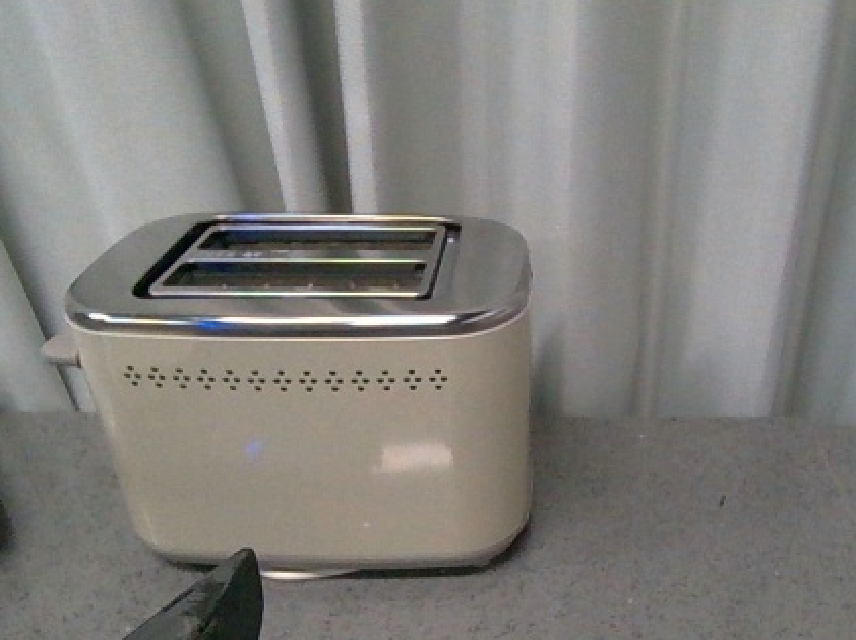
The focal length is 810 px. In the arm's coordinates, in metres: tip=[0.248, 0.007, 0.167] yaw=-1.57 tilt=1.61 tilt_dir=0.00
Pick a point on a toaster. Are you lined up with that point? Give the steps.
Toaster: at (318, 399)
Going straight down, the gripper lands: below the picture
Error right in the picture ≈ -0.112 m
Error up in the picture ≈ 0.289 m
Picture right, in the arm's axes = (cos(yaw), sin(yaw)) = (cos(-1.57), sin(-1.57)) = (0.001, -1.000)
Picture up, in the arm's axes = (-sin(yaw), cos(yaw)) = (1.000, 0.001)
Move = error right · picture right + error up · picture up = -0.112 · (0.001, -1.000) + 0.289 · (1.000, 0.001) = (0.289, 0.112) m
New position = tip + move = (0.248, 0.007) + (0.289, 0.112) = (0.537, 0.119) m
Distance to move = √(0.289² + 0.112²) = 0.310 m
Lined up (within 0.02 m)? 0.310 ≥ 0.02, so no
